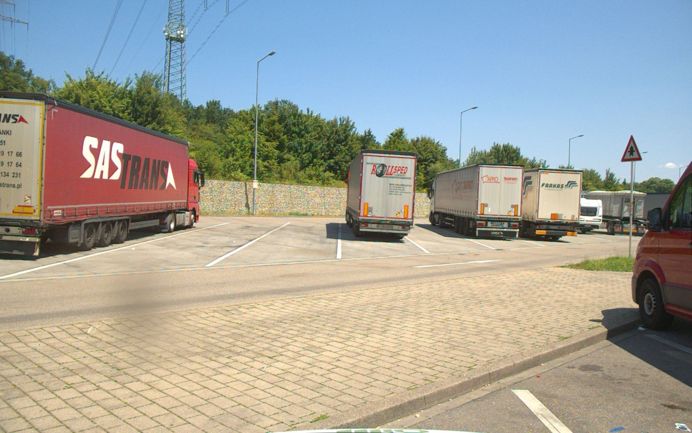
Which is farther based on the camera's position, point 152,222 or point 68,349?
point 152,222

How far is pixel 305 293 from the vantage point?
10.5 metres

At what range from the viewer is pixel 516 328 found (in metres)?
7.39

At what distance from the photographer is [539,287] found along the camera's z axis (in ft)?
36.7

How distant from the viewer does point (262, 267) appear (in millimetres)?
15476

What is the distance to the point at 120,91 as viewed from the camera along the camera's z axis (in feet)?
144

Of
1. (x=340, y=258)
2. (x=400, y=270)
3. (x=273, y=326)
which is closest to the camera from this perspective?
(x=273, y=326)

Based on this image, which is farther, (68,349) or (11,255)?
(11,255)

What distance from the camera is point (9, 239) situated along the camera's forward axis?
48.4 feet

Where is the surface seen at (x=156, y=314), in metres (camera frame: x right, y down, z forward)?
(-2.40, 1.19, 7.17)

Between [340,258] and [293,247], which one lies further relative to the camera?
[293,247]

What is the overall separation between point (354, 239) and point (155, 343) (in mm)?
21633

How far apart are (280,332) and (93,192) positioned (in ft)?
42.9

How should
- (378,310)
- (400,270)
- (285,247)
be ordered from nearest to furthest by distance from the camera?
(378,310) → (400,270) → (285,247)

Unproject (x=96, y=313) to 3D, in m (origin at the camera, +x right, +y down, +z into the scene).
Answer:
(-3.54, 1.33, 8.09)

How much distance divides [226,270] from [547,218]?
23.4 meters

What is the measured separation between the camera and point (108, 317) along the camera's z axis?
309 inches

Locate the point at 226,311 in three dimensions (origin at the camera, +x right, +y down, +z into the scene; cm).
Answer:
(-165, 124, 770)

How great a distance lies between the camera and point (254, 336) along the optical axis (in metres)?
6.55

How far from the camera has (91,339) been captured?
5.96 metres

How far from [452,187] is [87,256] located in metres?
27.1

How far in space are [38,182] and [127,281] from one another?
14.4 ft

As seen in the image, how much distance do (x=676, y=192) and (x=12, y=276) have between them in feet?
41.3
